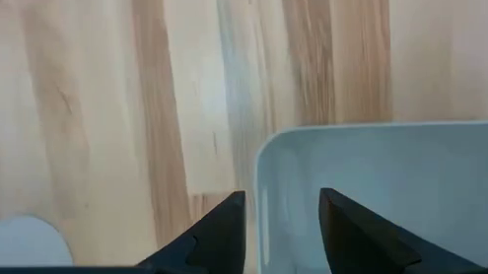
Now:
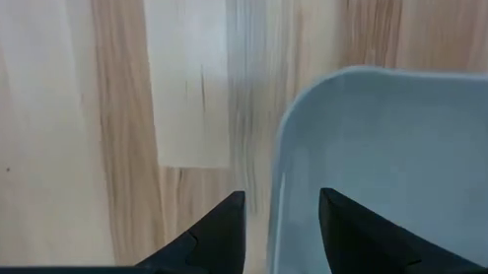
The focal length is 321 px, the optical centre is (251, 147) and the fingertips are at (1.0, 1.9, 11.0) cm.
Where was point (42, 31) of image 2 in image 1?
[111, 111]
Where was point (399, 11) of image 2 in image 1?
[332, 84]
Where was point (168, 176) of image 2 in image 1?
[195, 202]
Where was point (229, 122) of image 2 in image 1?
[233, 160]
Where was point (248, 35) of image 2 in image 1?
[241, 104]
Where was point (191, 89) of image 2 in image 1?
[207, 139]
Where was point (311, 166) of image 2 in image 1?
[287, 185]
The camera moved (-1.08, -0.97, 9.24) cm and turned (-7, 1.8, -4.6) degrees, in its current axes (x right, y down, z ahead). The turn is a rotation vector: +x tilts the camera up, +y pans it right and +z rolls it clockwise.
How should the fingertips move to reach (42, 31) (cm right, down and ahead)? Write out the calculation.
In image 1: (111, 111)
Lens distortion: small
Without the rotation = (111, 111) rotated by (7, -1.8, 4.6) degrees = (100, 58)
Parallax in x = 100 − 42 = 58 px
Pixels from centre = 100 − 251 = -151 px
Depth = (focal length × move right − pixels from centre × move ahead) ÷ parallax = (321 × (-1.08) − (-151) × 9.24) ÷ 58 = (-346.68 − (-1395.24)) ÷ 58 = 1048.56 ÷ 58 = 18.1 cm
Right of the camera ≈ -12.0 cm
Down from the camera ≈ -6.7 cm
From the fingertips = (right, down, depth) − fingertips = (-12.0, -6.7, 18.1) − (1.0, 1.9, 11.0) = (-13.0, -8.6, 7.1) cm
If I closed now, would that point be between the fingertips? no
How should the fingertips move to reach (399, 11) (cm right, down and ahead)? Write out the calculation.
In image 1: (332, 84)
Lens distortion: small
Without the rotation = (332, 84) rotated by (7, -1.8, 4.6) degrees = (330, 49)
Parallax in x = 330 − 399 = -69 px
Pixels from centre = 330 − 251 = 79 px
Depth = (focal length × move right − pixels from centre × move ahead) ÷ parallax = (321 × (-1.08) − 79 × 9.24) ÷ (-69) = (-346.68 − 729.96) ÷ (-69) = -1076.64 ÷ (-69) = 15.6 cm
Right of the camera ≈ 7.3 cm
Down from the camera ≈ -6.8 cm
From the fingertips = (right, down, depth) − fingertips = (7.3, -6.8, 15.6) − (1.0, 1.9, 11.0) = (6.3, -8.7, 4.6) cm
If I closed now, would that point be between the fingertips? no
